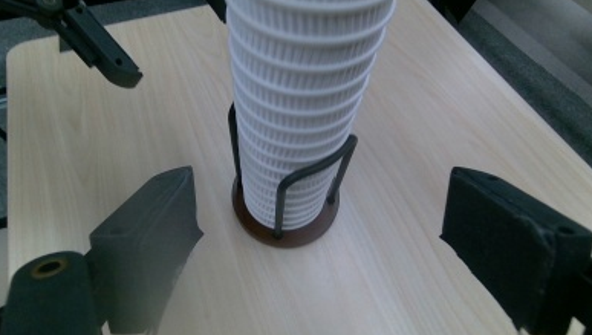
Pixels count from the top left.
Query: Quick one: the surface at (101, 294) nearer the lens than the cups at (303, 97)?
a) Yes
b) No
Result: a) Yes
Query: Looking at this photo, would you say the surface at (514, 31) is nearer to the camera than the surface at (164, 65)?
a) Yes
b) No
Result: b) No
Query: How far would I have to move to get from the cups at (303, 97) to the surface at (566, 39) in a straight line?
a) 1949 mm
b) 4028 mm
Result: a) 1949 mm
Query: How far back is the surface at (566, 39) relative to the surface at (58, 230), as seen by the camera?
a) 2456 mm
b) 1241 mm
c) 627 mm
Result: b) 1241 mm
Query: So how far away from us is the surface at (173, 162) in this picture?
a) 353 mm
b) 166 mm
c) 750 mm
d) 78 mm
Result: a) 353 mm
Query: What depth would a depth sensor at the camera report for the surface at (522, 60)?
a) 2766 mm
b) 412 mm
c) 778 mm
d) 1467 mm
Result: d) 1467 mm
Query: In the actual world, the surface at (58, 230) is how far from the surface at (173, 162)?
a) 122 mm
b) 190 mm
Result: a) 122 mm
